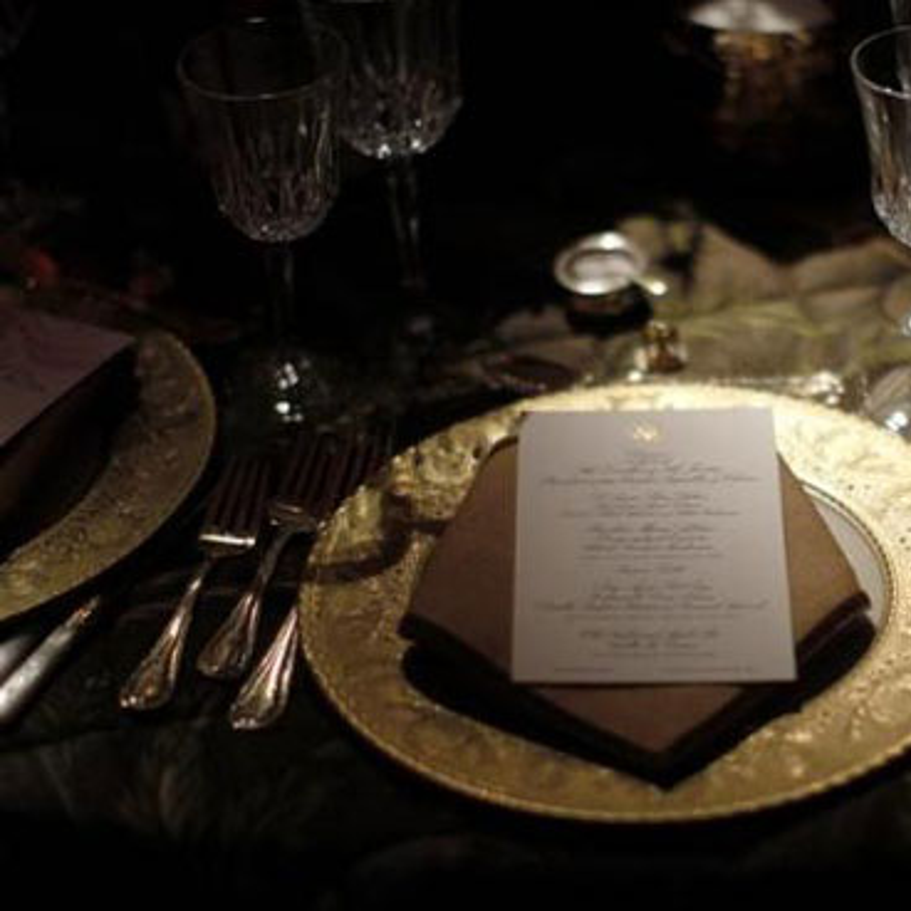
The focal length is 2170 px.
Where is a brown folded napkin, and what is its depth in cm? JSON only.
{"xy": [615, 711], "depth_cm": 87.4}
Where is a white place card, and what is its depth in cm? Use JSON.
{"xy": [649, 550], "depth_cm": 94.6}
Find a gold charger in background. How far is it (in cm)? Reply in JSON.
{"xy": [773, 756], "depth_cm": 87.2}
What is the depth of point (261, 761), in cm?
90.5
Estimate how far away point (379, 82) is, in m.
1.126
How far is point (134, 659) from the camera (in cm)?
95.4
